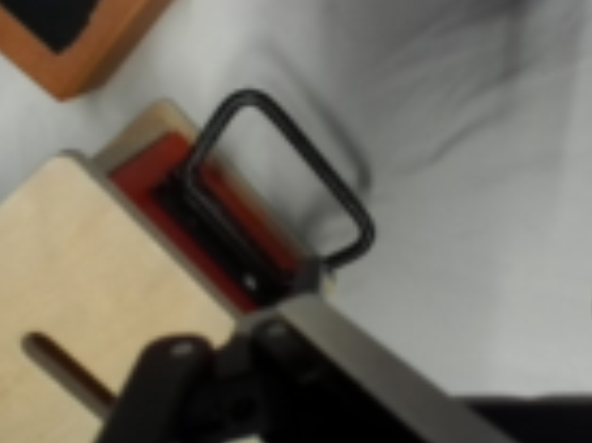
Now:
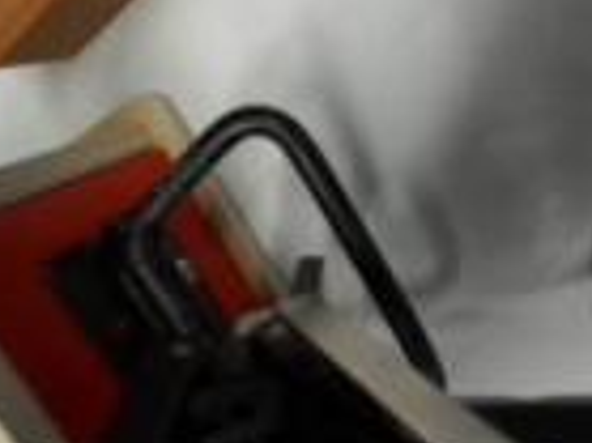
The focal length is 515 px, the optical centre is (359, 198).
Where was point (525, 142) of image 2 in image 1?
[392, 86]
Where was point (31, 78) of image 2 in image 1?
[79, 104]
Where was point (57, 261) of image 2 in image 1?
[154, 191]
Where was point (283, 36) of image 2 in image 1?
[240, 49]
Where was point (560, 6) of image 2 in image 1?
[392, 7]
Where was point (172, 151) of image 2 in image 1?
[183, 130]
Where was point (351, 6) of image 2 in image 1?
[277, 25]
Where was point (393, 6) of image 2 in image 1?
[302, 21]
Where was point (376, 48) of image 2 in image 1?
[297, 47]
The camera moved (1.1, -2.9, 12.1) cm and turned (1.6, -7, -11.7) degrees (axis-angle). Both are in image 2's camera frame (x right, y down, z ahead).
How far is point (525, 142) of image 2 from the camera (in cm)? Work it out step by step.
Match in image 1: (392, 86)
Lens distortion: small
Corrected for the turn = (392, 86) rotated by (-1.6, 7, 11.7) degrees = (476, 115)
Disparity in x = 476 - 525 = -49 px
Pixels from centre = 476 - 359 = 117 px
Depth = (focal length * move right - pixels from centre * move ahead) / disparity = (515 * 1.1 - 117 * 12.1) / (-49) = (566.5 - 1415.7) / (-49) = -849.2 / (-49) = 17.3 cm
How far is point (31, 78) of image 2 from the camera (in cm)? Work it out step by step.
Match in image 1: (79, 104)
Lens distortion: small
Corrected for the turn = (79, 104) rotated by (-1.6, 7, 11.7) degrees = (178, 78)
Disparity in x = 178 - 31 = 147 px
Pixels from centre = 178 - 359 = -181 px
Depth = (focal length * move right - pixels from centre * move ahead) / disparity = (515 * 1.1 - (-181) * 12.1) / 147 = (566.5 - (-2190.1)) / 147 = 2756.6 / 147 = 18.8 cm
